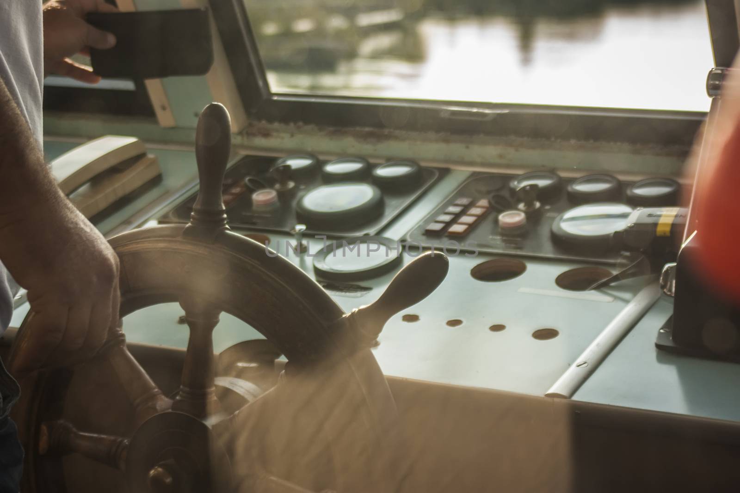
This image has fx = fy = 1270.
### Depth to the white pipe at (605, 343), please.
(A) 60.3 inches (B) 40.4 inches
A

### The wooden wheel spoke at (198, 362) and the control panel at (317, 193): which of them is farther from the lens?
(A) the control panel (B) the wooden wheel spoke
A

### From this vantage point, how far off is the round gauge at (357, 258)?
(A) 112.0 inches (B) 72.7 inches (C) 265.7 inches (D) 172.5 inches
B

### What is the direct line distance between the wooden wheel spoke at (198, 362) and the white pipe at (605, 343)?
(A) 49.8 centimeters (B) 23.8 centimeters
A

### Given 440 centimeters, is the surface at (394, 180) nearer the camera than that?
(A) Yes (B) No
A

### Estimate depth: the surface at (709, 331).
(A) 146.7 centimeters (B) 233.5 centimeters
A

